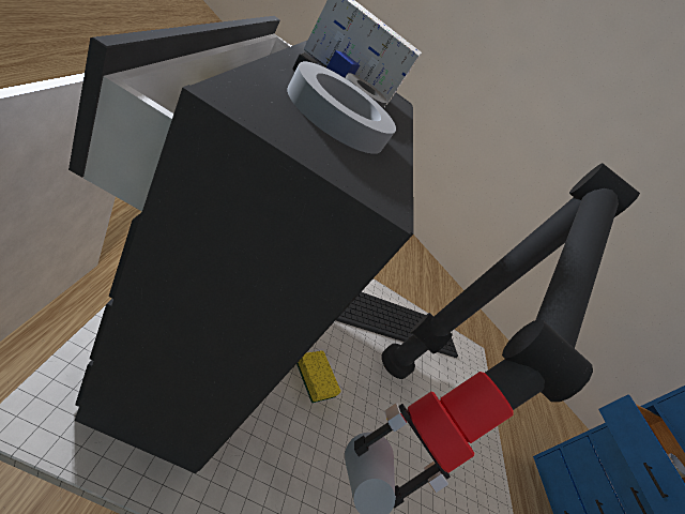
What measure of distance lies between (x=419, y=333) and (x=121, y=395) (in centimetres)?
61.2

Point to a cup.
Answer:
(371, 477)

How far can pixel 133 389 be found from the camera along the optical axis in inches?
18.63

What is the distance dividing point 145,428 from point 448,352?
0.849 metres

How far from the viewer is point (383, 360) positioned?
0.962 metres

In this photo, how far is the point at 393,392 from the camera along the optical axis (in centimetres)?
91.8

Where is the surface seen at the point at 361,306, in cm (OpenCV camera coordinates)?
(5.2, 13.8, 105.3)

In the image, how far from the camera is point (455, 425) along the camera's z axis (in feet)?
1.399

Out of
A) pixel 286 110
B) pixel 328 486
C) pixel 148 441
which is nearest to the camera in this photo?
pixel 286 110

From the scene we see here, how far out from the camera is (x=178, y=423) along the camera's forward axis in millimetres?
504

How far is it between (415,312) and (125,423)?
842mm

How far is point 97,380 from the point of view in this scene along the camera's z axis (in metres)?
0.475

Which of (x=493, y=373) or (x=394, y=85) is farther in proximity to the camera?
(x=394, y=85)

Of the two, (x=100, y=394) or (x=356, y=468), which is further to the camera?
(x=100, y=394)

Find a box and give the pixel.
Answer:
(363, 45)

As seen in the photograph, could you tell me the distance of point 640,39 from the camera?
6.849 feet

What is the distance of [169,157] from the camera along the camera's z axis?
0.938 feet

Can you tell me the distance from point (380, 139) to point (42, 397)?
58.9 centimetres

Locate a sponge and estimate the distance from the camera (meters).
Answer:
[318, 377], 0.795 meters

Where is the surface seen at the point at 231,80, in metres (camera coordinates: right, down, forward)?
(-0.090, -0.143, 0.308)
